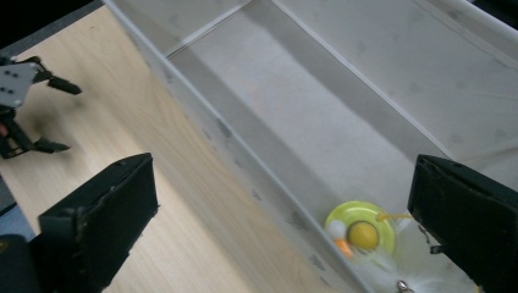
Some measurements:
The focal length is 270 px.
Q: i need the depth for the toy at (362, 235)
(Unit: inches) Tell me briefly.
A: The z-distance from the camera to the toy at (362, 235) is 12.2 in.
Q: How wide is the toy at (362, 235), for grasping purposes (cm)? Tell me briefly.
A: The real-world width of the toy at (362, 235) is close to 3.5 cm.
